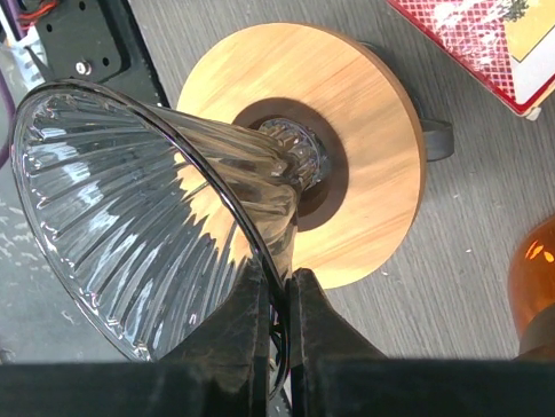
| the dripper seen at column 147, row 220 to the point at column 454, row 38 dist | 166mm |
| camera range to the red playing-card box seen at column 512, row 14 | 220mm |
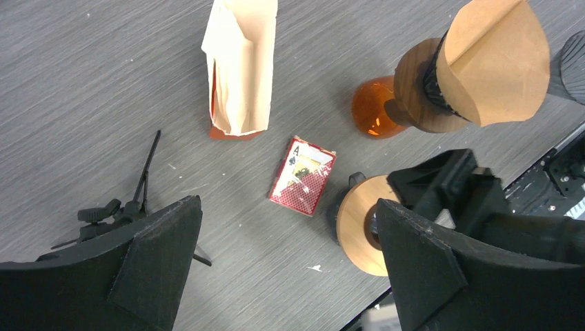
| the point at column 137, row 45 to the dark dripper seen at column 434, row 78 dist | 355mm |
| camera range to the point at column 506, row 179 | 499mm |
